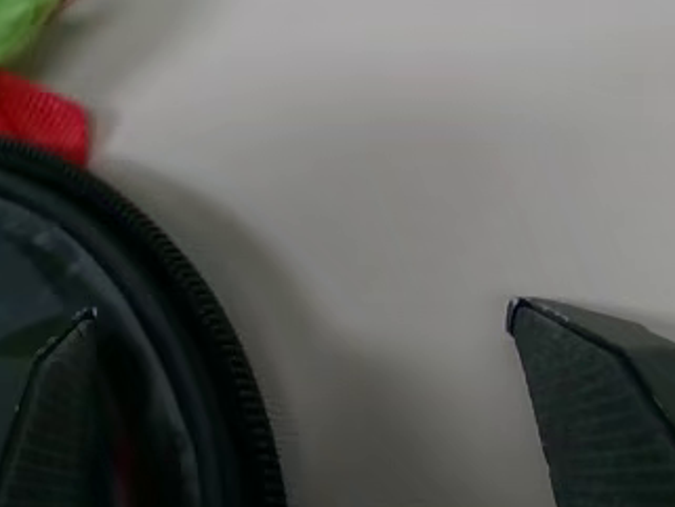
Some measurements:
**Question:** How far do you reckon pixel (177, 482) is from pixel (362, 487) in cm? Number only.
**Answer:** 2.4

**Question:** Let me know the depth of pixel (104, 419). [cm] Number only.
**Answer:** 9.8

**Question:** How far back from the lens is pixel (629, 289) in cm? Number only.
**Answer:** 10.9

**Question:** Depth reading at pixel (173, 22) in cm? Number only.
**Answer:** 14.5

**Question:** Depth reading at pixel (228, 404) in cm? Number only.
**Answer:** 9.7

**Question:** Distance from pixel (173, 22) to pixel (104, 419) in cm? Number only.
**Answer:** 7.8

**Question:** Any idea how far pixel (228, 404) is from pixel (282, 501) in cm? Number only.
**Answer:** 1.3

